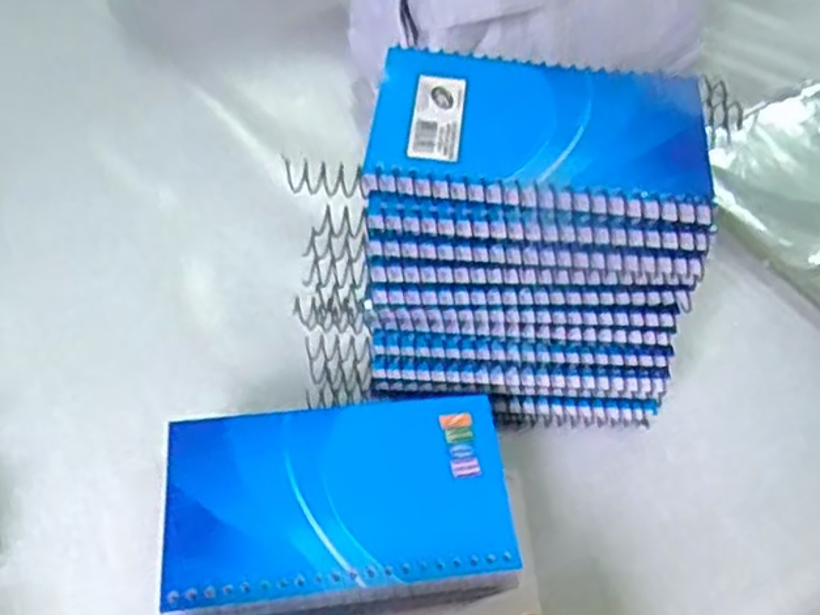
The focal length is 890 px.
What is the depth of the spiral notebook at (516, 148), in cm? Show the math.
Endpoints: (372, 118), (708, 153)
True span ≈ 13.2 cm
Span in the image = √((708 - 372)² + (153 - 118)²) = 338 px
Depth = focal length · true span / span in the image = 890 · 13.2 / 338 = 34.8 cm
